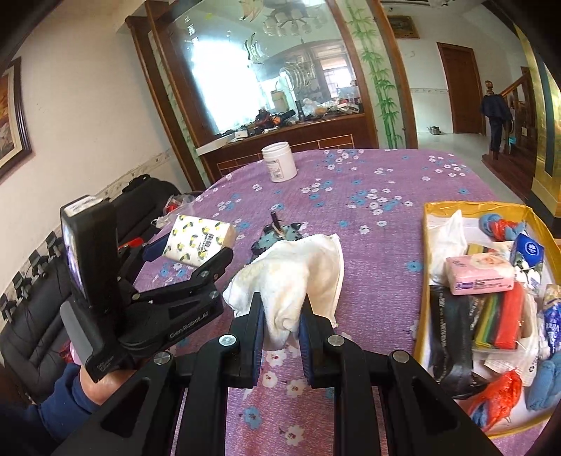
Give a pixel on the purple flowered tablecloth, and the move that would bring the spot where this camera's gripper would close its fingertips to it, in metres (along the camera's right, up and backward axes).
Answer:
(368, 225), offset (0.156, 0.066, -0.215)

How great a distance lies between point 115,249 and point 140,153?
1878 mm

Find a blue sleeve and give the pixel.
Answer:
(65, 404)

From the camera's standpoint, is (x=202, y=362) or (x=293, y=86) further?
(x=293, y=86)

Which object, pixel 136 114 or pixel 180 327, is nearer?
pixel 180 327

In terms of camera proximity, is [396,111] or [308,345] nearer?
[308,345]

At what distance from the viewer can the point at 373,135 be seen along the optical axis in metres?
1.053

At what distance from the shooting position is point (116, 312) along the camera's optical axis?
0.106 meters

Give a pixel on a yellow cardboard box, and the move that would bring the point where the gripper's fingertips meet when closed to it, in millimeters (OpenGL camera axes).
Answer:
[426, 253], offset (177, 24, -82)

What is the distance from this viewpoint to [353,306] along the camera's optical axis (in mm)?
236

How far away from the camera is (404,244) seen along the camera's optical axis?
0.284 metres

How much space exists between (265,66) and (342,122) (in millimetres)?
668

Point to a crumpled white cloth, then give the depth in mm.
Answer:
(295, 274), 115 mm

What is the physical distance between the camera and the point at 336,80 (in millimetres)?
1009

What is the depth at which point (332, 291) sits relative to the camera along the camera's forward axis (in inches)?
5.38

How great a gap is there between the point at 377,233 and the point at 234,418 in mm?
326

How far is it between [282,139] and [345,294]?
119.8 centimetres

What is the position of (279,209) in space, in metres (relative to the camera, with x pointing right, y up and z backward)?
(0.007, 0.074, -0.486)

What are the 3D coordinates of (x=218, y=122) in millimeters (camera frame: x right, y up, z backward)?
(-473, 985, -1528)

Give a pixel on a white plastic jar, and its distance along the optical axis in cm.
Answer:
(279,161), 59.8 cm

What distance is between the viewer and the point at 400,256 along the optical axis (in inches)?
10.59

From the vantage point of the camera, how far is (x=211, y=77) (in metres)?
1.274
